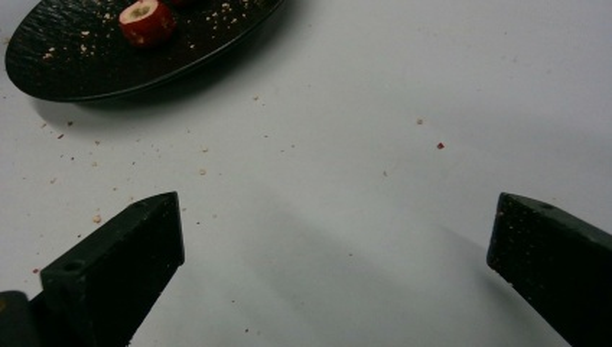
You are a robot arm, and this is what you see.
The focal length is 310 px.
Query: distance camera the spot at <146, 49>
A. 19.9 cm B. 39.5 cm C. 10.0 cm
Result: A
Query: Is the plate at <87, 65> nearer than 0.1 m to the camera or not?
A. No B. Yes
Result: A
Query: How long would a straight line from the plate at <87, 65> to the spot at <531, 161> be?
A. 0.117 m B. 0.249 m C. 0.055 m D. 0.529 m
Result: B
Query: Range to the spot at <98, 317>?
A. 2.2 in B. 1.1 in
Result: A
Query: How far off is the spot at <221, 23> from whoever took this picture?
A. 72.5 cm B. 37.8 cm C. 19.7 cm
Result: C
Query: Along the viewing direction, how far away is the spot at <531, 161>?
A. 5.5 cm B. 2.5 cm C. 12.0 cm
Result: C
